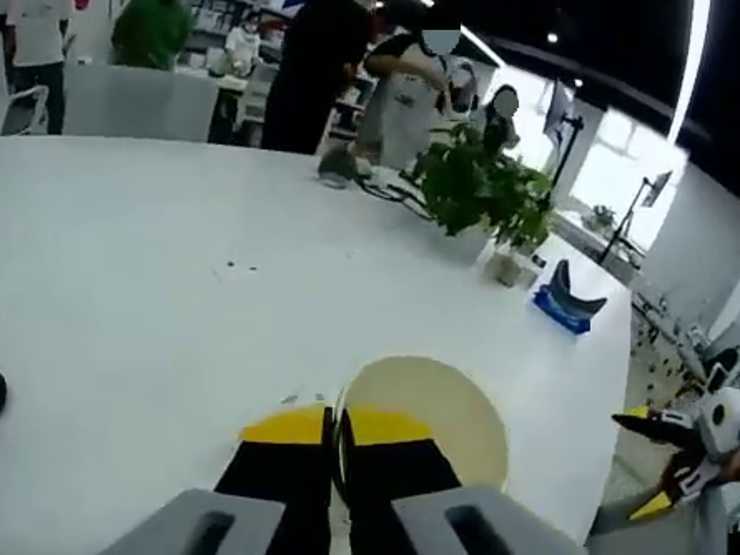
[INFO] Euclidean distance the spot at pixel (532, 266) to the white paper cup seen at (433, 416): 831mm.
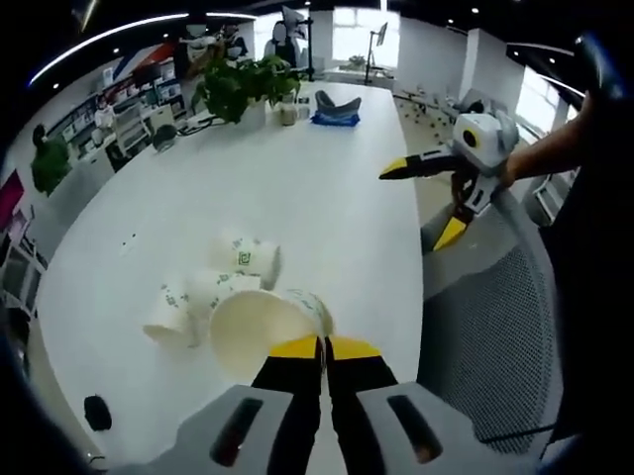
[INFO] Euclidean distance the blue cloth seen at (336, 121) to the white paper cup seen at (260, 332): 724mm.
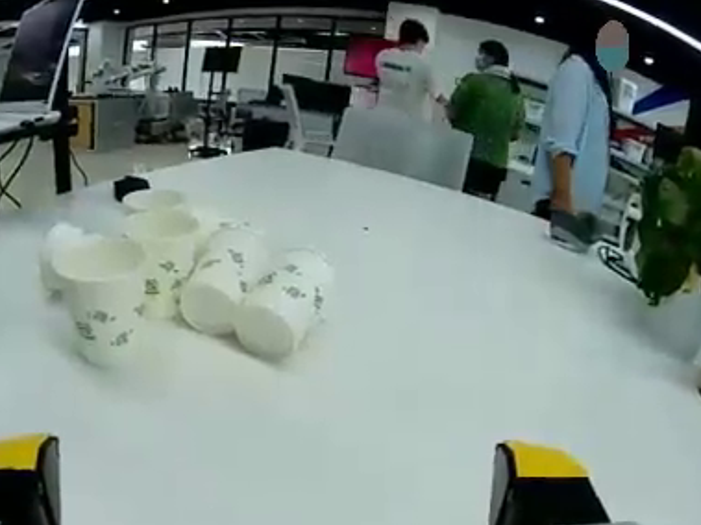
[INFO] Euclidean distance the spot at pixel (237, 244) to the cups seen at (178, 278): 61mm.
